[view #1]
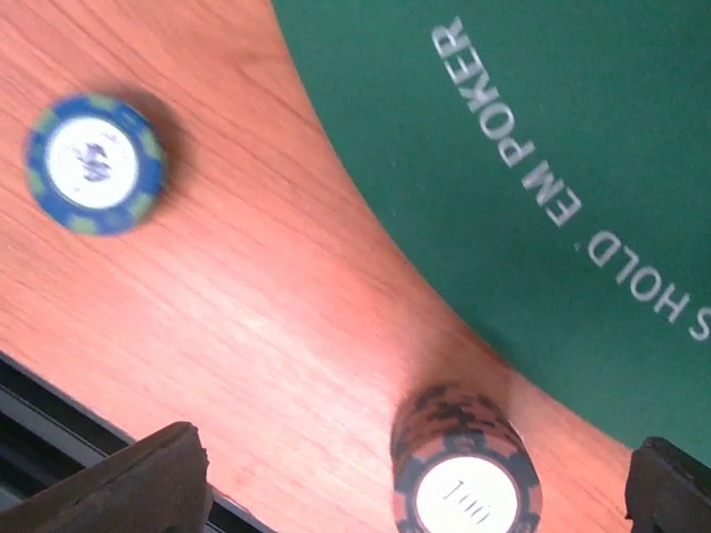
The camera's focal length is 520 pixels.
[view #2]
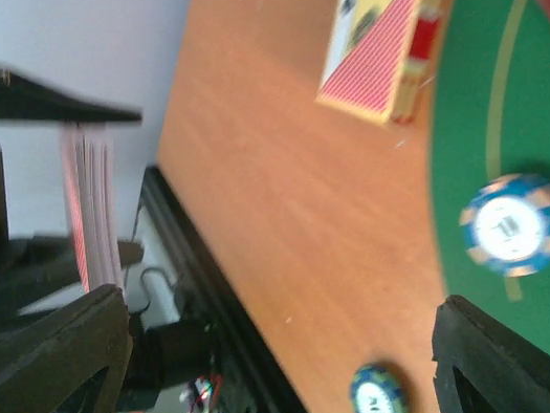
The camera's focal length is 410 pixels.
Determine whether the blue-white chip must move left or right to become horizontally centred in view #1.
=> right
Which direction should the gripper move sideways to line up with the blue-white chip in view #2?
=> right
